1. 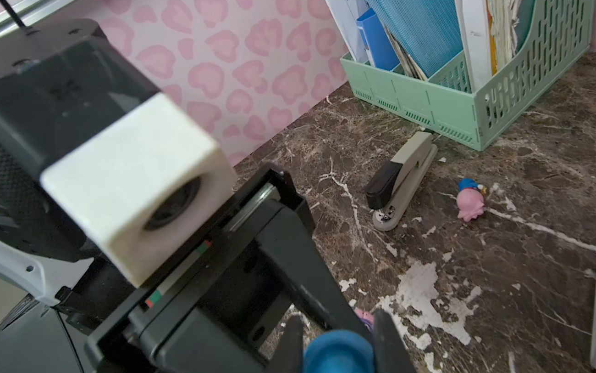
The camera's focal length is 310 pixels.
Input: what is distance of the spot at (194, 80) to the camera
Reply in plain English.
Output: The spot at (194, 80) sits about 65.7 centimeters away.
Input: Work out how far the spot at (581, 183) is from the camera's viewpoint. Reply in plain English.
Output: The camera is 30.7 centimeters from the spot at (581, 183).
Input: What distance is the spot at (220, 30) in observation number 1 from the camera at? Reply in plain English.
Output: About 62.7 centimeters from the camera.
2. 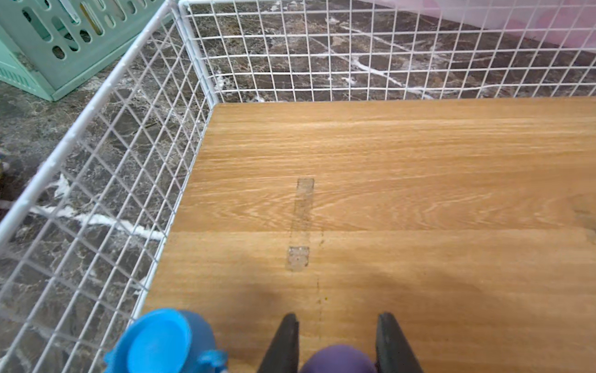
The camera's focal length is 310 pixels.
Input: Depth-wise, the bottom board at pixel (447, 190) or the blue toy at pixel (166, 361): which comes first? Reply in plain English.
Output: That would be the blue toy.
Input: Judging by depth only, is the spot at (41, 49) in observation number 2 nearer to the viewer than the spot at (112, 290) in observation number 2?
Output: no
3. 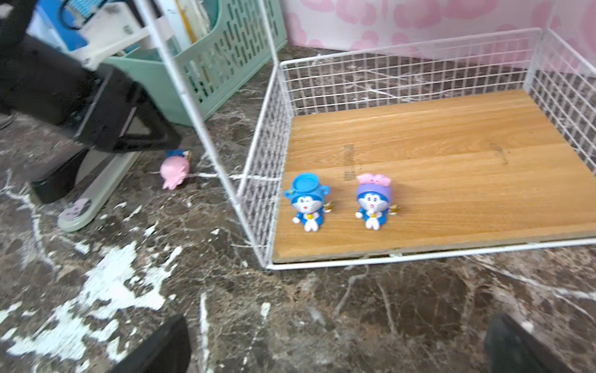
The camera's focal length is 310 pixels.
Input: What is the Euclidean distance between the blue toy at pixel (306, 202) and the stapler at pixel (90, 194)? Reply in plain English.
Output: They're about 26.0 centimeters apart.
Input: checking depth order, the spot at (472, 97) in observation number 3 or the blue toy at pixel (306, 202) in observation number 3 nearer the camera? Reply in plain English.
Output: Pretty sure it's the blue toy at pixel (306, 202) in observation number 3.
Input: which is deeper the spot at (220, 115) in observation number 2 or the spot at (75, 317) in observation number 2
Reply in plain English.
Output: The spot at (220, 115) in observation number 2, I'd say.
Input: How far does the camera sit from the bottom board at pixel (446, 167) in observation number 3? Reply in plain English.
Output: Approximately 28.8 centimeters.
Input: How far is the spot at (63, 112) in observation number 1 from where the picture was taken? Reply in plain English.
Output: It's about 7.2 centimeters away.
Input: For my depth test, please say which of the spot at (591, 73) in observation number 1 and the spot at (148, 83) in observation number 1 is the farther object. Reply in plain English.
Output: It's the spot at (591, 73) in observation number 1.
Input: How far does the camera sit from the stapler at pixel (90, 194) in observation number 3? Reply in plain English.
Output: It's roughly 37.0 centimeters from the lens.
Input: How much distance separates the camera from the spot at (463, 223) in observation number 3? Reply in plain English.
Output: Approximately 24.7 centimeters.
